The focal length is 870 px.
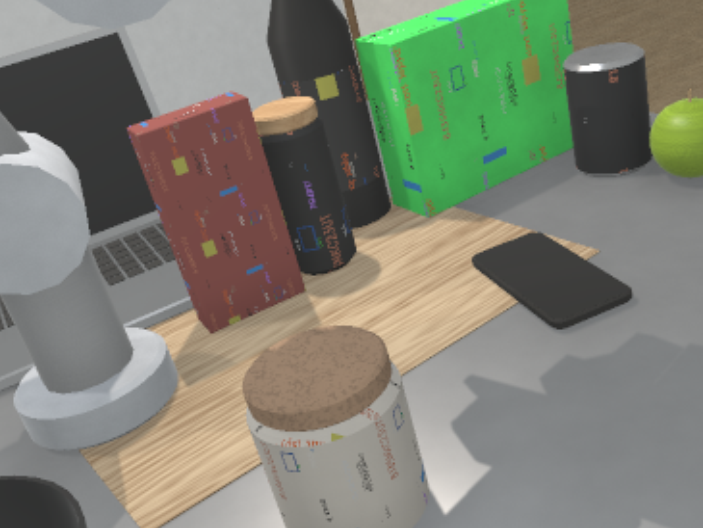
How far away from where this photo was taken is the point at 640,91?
0.784 metres

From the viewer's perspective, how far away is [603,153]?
0.805m

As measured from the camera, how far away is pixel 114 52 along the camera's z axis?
0.948 metres

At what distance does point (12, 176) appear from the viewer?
54.4 cm

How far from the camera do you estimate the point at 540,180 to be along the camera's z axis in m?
0.852

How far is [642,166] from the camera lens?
2.664ft

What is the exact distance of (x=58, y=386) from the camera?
622 mm

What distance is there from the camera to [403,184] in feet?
2.768

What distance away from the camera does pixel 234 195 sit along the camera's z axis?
699 millimetres
